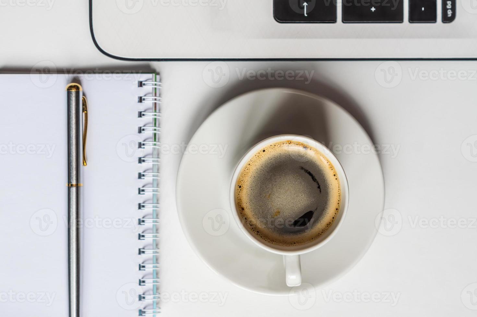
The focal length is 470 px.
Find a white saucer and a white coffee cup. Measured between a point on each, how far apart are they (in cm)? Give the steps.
White saucer: at (218, 175), depth ~ 26.5 cm
White coffee cup: at (314, 244), depth ~ 24.2 cm
Difference across the image ~ 6.1 cm
Depth difference = 26.5 - 24.2 = 2.3 cm
Distance = sqrt(difference across the image**2 + depth difference**2) = sqrt(6.1**2 + 2.3**2) = 6.5 cm
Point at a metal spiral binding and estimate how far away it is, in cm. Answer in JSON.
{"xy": [150, 198], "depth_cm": 27.6}
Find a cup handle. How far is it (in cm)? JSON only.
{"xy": [292, 270], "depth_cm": 24.0}
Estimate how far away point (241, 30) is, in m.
0.272
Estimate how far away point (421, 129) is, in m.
0.281
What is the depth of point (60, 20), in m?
0.274
